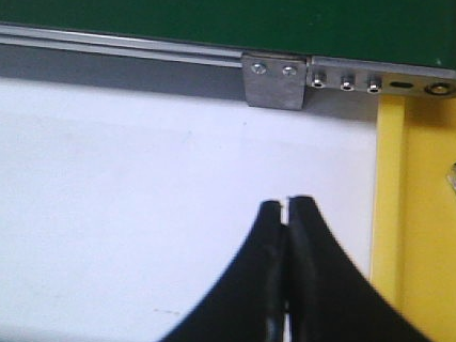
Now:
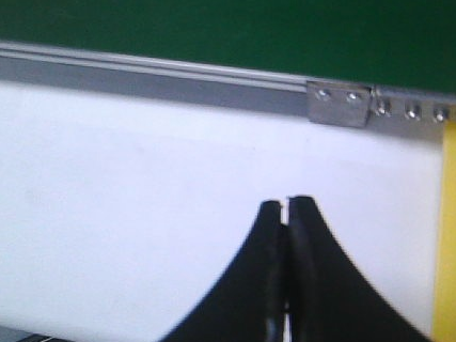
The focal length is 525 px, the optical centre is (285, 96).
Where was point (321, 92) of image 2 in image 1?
[257, 65]
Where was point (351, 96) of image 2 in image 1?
[287, 69]
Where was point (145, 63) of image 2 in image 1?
[74, 37]
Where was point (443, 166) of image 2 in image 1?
[378, 141]
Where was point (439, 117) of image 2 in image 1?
[372, 86]
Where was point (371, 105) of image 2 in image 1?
[307, 78]
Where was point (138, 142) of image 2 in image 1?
[68, 130]
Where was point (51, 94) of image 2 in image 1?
out of view
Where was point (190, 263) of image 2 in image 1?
[123, 252]
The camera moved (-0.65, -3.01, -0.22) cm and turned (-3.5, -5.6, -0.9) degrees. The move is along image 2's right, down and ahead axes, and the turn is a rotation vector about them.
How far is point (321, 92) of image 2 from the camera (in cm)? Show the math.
Match in image 1: (257, 65)
Lens distortion: small
Without the rotation = (257, 65) rotated by (3.5, 5.6, 0.9) degrees = (309, 33)
Parallax in y = 33 - 92 = -59 px
Pixels from centre = 33 - 96 = -63 px
Depth = (focal length × move down - pixels from centre × move ahead) / parallax = (525 × (-3.01) - (-63) × (-0.22)) / (-59) = (-1580.25 - 13.86) / (-59) = -1594.11 / (-59) = 27.0 cm
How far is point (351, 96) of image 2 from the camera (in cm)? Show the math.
Match in image 1: (287, 69)
Lens distortion: small
Without the rotation = (287, 69) rotated by (3.5, 5.6, 0.9) degrees = (339, 37)
Parallax in y = 37 - 96 = -59 px
Pixels from centre = 37 - 96 = -59 px
Depth = (focal length × move down - pixels from centre × move ahead) / parallax = (525 × (-3.01) - (-59) × (-0.22)) / (-59) = (-1580.25 - 12.98) / (-59) = -1593.23 / (-59) = 27.0 cm
